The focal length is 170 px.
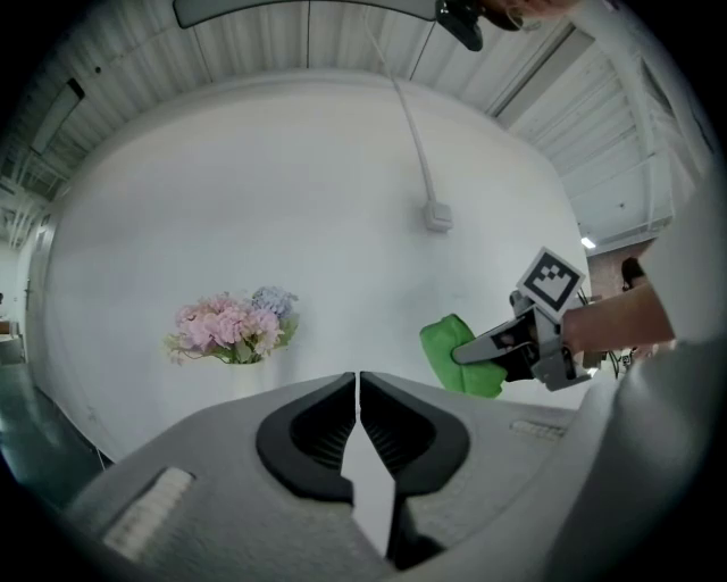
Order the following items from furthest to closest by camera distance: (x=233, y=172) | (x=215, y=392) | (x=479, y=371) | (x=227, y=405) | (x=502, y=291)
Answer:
1. (x=502, y=291)
2. (x=233, y=172)
3. (x=215, y=392)
4. (x=479, y=371)
5. (x=227, y=405)

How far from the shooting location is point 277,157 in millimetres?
488

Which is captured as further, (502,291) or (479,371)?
(502,291)

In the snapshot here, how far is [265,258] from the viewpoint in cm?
44.2

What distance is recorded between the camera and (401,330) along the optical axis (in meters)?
0.479

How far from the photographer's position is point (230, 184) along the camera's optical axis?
0.448 m

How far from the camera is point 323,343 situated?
439 millimetres

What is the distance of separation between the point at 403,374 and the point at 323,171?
69.5cm

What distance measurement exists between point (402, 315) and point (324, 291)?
0.232 meters

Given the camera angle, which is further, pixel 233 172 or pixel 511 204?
pixel 511 204

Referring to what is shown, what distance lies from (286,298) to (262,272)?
0.836ft

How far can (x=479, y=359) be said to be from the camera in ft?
0.606

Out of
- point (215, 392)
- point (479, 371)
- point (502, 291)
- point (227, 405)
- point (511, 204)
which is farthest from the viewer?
point (511, 204)

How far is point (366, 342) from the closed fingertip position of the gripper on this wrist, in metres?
0.361

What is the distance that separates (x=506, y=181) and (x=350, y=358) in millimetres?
1172

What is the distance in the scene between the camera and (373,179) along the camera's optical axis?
1.744 ft

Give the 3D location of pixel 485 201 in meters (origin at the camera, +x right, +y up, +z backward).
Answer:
(0.562, 0.388, -0.618)

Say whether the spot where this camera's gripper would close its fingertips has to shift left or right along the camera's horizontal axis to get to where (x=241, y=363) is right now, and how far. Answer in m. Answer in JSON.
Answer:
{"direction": "left", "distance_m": 0.179}

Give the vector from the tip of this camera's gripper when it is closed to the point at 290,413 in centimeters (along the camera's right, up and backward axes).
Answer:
(-3.7, 0.2, 5.1)

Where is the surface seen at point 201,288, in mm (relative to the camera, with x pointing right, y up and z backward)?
(-460, 1, -397)

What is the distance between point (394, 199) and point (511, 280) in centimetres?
58.9

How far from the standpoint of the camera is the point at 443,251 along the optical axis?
21.19 inches

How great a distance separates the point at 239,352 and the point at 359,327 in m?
0.307

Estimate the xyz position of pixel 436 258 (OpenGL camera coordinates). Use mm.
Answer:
(252, 98, -530)

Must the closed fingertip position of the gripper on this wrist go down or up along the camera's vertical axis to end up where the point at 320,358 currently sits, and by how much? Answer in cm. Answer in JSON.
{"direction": "down", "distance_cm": 13.3}

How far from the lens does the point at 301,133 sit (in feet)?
1.693

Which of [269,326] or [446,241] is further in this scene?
[446,241]
